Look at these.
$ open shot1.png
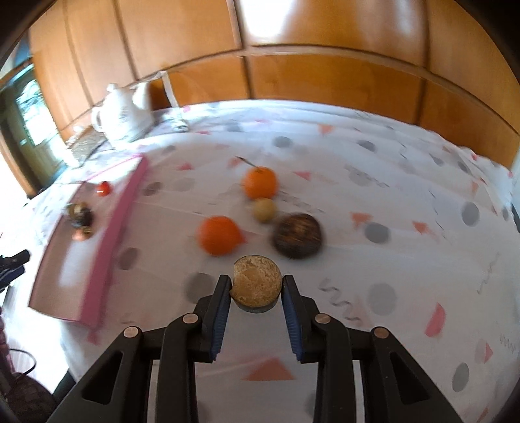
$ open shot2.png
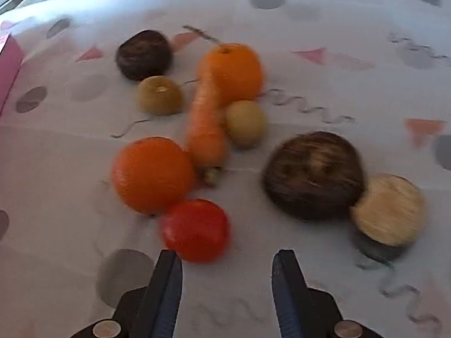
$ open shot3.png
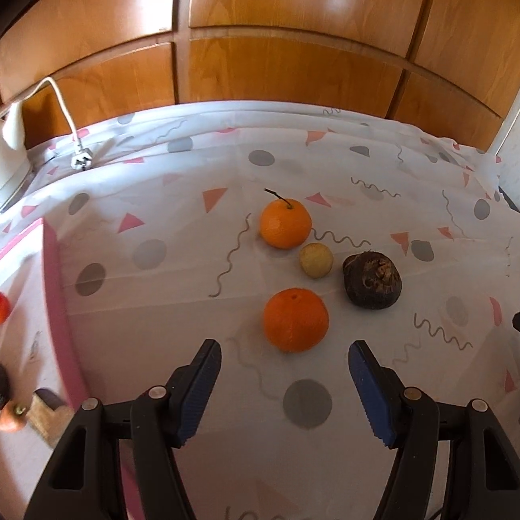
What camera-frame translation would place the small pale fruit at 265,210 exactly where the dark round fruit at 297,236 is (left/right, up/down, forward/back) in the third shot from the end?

Right: 0.03 m, then down: 0.02 m, then back: 0.03 m

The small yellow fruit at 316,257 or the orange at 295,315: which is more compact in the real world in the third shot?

The small yellow fruit

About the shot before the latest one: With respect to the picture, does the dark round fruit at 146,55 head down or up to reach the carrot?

Down

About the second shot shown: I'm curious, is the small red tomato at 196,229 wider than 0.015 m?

Yep

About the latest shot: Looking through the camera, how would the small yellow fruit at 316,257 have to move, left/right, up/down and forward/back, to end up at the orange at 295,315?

Left: 0.02 m, then down: 0.03 m, then back: 0.04 m

